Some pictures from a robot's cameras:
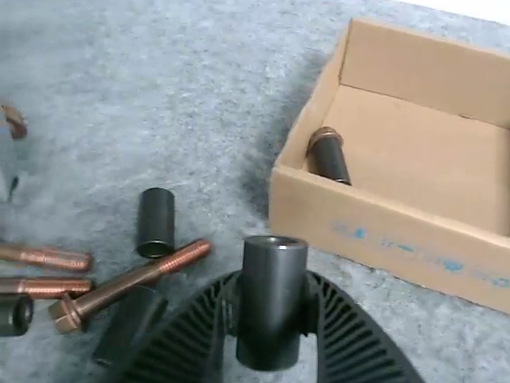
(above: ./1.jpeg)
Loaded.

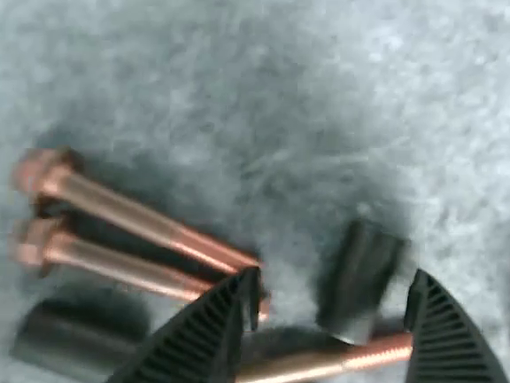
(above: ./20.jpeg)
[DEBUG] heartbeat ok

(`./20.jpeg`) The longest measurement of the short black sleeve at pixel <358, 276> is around three centimetres.
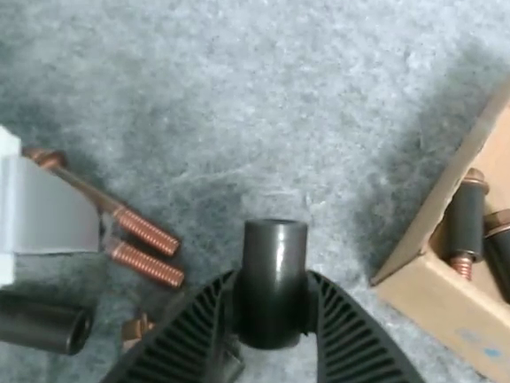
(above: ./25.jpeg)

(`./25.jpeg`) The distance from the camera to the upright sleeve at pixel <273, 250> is twelve centimetres.
